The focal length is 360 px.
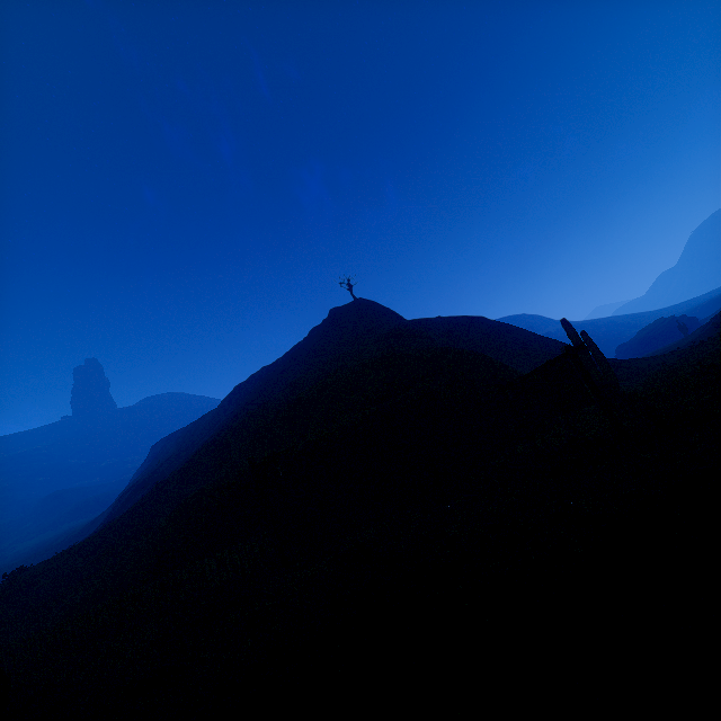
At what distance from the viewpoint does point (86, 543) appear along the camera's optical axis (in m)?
24.6

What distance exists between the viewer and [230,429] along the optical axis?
92.3ft

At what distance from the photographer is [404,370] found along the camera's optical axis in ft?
61.1

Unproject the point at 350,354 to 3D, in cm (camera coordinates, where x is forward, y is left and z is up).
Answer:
(2895, 77, 50)

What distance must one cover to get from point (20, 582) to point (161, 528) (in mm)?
12858

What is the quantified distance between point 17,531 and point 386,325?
96458 millimetres

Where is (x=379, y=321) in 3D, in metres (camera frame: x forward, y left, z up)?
(40.59, -2.09, 4.38)

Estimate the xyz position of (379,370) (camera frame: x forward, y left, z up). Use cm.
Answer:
(1909, -98, -51)

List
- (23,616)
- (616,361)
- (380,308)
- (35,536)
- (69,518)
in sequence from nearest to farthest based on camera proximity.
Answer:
(23,616)
(616,361)
(380,308)
(35,536)
(69,518)

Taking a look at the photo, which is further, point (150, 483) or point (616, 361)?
point (150, 483)

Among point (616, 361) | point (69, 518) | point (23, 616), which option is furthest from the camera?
point (69, 518)

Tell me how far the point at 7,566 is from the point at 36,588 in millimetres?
58349

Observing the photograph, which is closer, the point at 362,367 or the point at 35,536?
the point at 362,367

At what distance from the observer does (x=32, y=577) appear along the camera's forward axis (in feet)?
70.9

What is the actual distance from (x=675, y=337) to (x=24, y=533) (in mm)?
138878

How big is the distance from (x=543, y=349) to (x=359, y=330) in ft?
58.9

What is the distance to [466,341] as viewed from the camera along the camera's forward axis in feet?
113

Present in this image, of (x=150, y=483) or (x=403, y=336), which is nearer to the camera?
(x=403, y=336)

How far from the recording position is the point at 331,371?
88.0 feet

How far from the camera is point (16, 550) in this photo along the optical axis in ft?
228

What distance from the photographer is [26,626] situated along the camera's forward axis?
58.2 feet

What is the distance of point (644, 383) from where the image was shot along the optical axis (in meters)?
16.5

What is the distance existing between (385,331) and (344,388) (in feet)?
50.8
